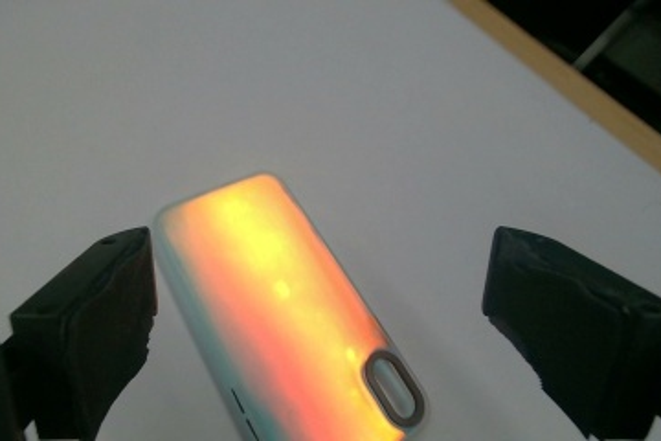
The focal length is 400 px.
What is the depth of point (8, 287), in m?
0.172
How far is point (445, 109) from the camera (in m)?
0.300
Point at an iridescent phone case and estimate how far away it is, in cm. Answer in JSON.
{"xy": [314, 381], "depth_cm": 17.3}
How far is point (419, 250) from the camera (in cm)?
22.7
